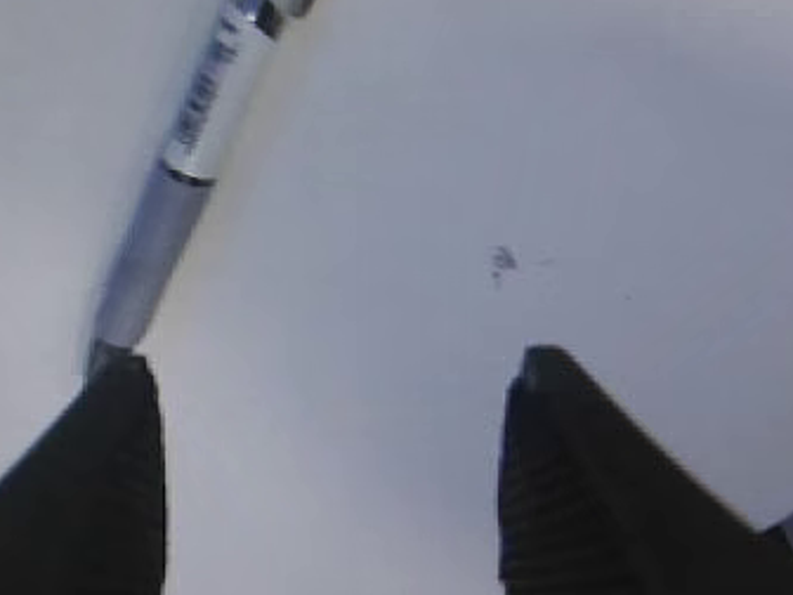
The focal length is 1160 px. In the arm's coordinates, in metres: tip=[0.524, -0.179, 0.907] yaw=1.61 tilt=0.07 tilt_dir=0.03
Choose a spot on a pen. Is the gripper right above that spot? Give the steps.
Pen: at (251, 46)
Going straight down, the gripper lands at: (315, 8)
Error right in the image ≈ -0.011 m
Error up in the image ≈ -0.006 m
Image right, in the arm's axes = (cos(yaw), sin(yaw)) = (cos(1.61), sin(1.61)) = (-0.039, 0.999)
Image up, in the arm's axes = (-sin(yaw), cos(yaw)) = (-0.999, -0.039)
Move = error right · image right + error up · image up = -0.011 · (-0.039, 0.999) + (-0.006) · (-0.999, -0.039) = (0.006, -0.011) m
Target = tip + move = (0.524, -0.179) + (0.006, -0.011) = (0.530, -0.190) m
Length of the move = √(0.006² + (-0.011)²) = 0.013 m
Lined up (within 0.02 m)? 0.013 < 0.02, so yes
